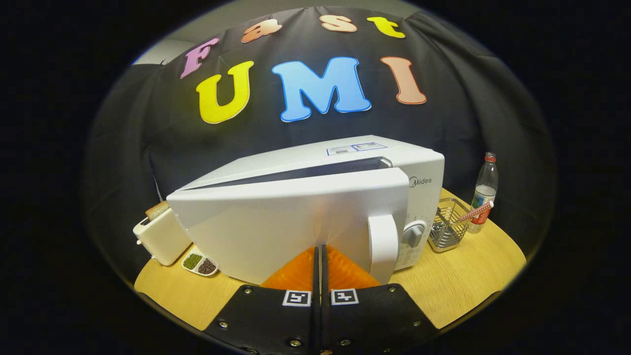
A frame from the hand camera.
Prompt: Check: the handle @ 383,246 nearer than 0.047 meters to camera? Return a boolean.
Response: False

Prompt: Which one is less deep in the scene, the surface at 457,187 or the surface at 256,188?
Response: The surface at 256,188.

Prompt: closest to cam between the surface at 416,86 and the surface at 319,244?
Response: The surface at 319,244.

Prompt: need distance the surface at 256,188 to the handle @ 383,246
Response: Approximately 0.115 meters.

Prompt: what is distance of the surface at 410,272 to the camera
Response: Approximately 0.219 meters.

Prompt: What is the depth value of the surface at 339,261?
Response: Approximately 0.110 meters.

